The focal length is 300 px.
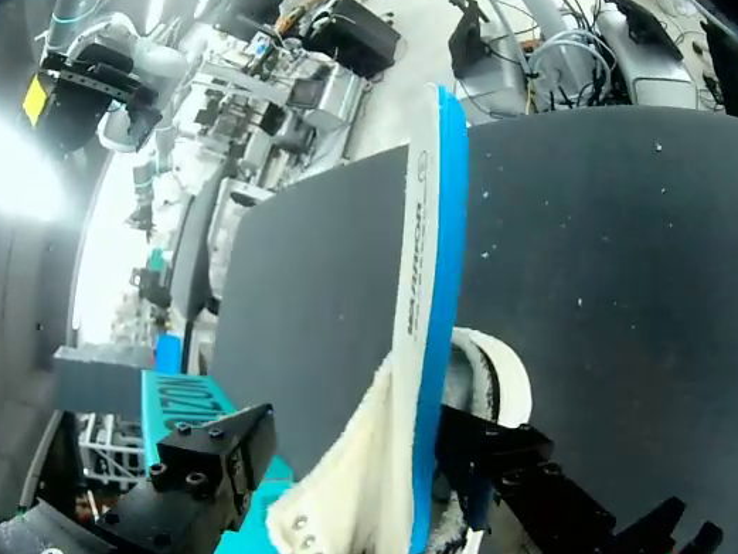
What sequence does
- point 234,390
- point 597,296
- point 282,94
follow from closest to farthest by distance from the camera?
point 597,296, point 234,390, point 282,94

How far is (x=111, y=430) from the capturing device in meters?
2.35

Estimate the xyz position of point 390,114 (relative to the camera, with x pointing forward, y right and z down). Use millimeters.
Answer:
(1565, 132, -955)

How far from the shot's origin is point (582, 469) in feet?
0.32

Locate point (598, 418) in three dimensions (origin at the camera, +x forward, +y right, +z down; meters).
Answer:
(0.102, 0.114, 0.065)

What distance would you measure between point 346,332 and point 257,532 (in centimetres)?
25.3

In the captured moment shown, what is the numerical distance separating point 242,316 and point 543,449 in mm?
475

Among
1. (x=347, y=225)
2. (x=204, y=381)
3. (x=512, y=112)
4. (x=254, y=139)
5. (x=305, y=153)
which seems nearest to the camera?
(x=347, y=225)

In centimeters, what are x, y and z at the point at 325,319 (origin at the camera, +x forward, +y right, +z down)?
(28.6, -4.2, 4.1)

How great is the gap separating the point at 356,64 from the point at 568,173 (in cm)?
215.2

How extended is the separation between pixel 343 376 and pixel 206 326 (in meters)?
1.14

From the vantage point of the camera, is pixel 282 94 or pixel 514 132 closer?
pixel 514 132

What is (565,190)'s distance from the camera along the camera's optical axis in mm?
142

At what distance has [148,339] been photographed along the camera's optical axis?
4106 millimetres

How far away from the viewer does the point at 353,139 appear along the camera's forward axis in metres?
1.79

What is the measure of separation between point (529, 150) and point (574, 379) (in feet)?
0.46

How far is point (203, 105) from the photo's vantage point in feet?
8.99

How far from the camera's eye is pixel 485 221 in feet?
0.59

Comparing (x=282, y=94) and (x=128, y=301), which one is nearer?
(x=282, y=94)

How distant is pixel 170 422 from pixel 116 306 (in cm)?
530.8

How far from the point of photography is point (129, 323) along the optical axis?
3925 millimetres

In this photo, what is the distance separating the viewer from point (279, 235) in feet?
1.36

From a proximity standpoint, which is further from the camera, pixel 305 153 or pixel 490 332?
pixel 305 153
